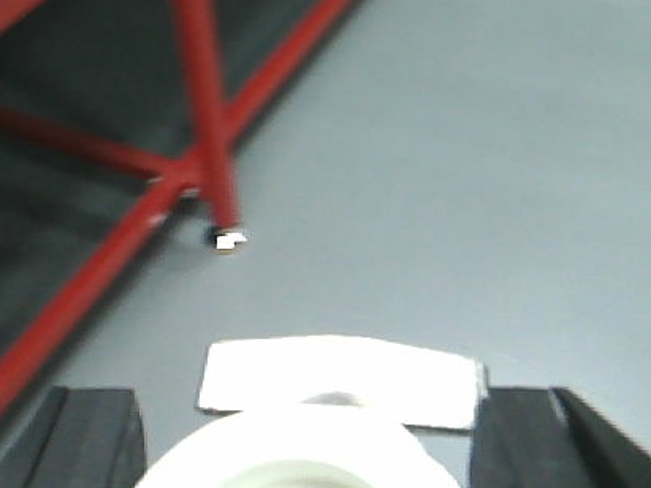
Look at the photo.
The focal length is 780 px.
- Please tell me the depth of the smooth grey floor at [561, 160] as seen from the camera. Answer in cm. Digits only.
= 163.9
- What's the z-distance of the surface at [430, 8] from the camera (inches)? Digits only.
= 81.1
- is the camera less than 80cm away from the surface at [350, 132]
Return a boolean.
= false
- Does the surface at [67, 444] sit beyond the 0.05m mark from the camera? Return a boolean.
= true
